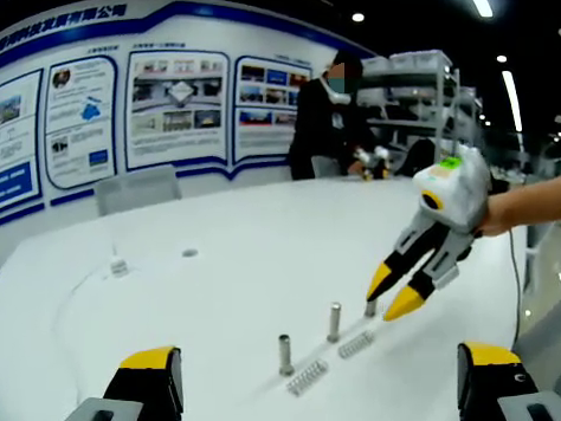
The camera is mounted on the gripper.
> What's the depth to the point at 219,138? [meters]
Depth: 2.246 meters.
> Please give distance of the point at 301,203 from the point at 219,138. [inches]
Looks like 62.9 inches.
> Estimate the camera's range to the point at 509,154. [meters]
3.308 meters, roughly.
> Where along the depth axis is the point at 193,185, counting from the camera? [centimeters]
Around 221.7 centimeters.
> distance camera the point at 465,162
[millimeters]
Approximately 189 millimeters.
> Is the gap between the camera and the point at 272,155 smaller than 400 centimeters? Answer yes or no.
yes
